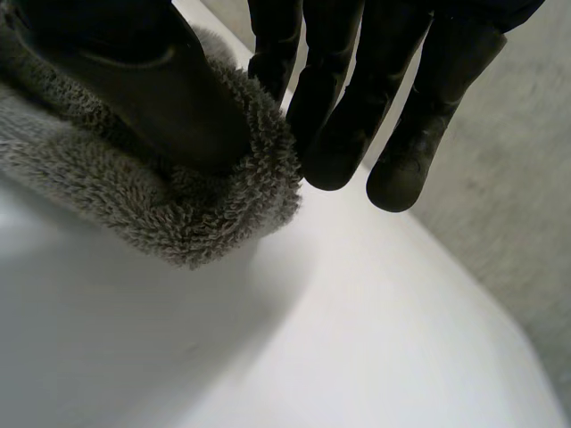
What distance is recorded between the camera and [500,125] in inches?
21.54

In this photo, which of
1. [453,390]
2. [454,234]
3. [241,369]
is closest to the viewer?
[241,369]

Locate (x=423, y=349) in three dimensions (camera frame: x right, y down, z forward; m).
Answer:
(0.104, 0.102, 0.259)

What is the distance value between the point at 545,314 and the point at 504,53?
16.71 inches

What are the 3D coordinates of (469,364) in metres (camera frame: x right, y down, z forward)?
(0.162, 0.133, 0.301)

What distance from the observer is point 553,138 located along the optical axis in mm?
525

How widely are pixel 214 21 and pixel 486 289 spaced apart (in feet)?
2.233

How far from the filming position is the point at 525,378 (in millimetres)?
404

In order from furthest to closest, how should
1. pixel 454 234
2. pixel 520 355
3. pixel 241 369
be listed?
pixel 454 234 > pixel 520 355 > pixel 241 369

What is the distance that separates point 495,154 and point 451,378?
0.427m

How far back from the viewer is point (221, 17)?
2.245 feet

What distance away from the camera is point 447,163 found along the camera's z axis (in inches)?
23.16

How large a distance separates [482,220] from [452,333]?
0.332 metres

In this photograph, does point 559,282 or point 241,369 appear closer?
point 241,369

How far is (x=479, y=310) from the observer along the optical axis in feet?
1.514

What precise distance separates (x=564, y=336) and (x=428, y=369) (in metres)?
0.498

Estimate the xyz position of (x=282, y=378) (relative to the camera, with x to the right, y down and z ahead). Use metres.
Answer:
(0.000, 0.072, 0.151)

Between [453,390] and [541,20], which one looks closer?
[453,390]

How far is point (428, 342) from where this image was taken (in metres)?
0.272

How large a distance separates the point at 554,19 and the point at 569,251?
1.134ft

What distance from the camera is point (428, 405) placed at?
0.214 m

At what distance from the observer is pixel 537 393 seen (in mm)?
397
